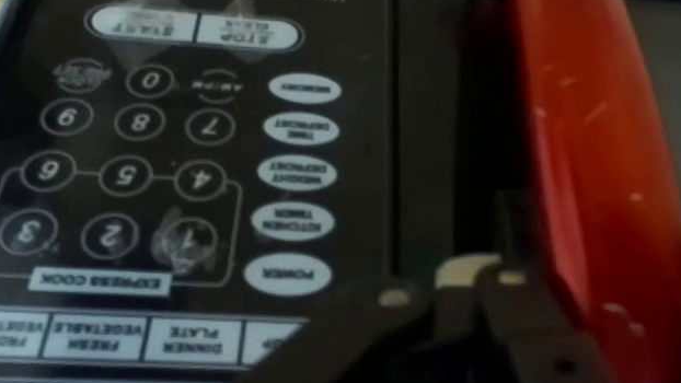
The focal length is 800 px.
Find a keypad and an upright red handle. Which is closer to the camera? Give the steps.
Keypad: pixel (128, 175), depth ≈ 17.1 cm
Upright red handle: pixel (587, 105), depth ≈ 14.8 cm
Depths: 14.8 < 17.1
Closer: upright red handle
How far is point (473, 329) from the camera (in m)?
0.12
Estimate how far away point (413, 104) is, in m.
0.20
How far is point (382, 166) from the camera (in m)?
0.18
